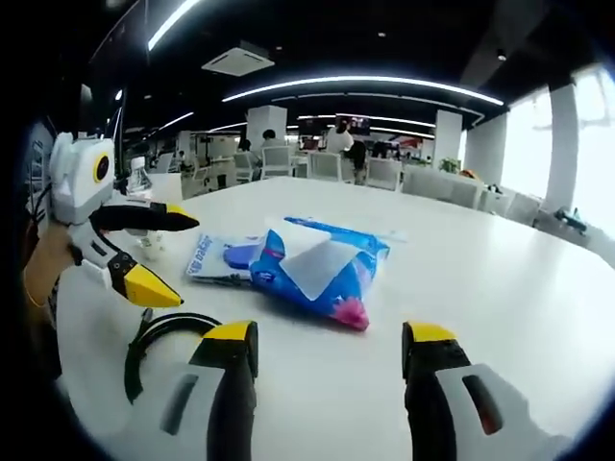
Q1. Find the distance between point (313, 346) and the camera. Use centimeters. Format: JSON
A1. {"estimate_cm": 16.9}

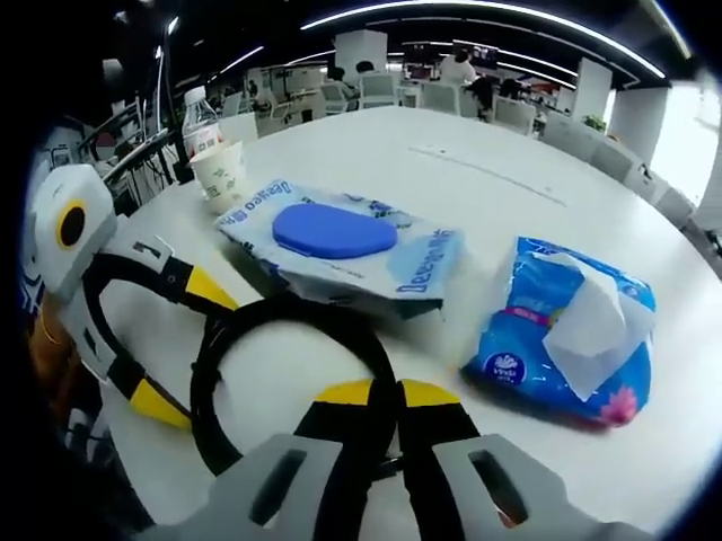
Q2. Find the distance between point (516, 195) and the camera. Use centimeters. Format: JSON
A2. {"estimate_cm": 28.2}

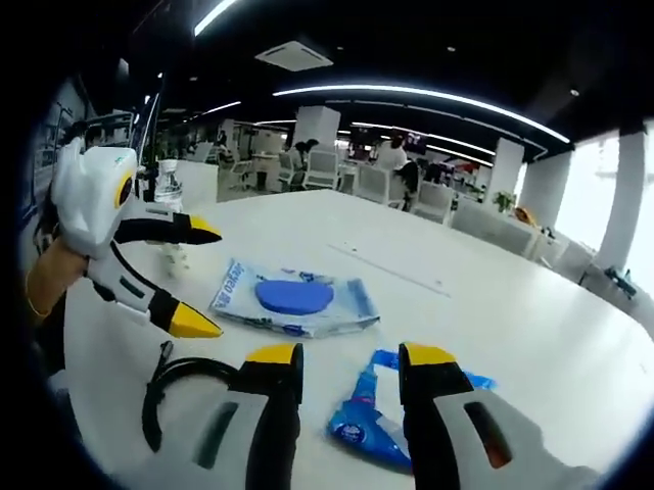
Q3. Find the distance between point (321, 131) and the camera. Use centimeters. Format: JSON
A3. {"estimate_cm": 421.8}

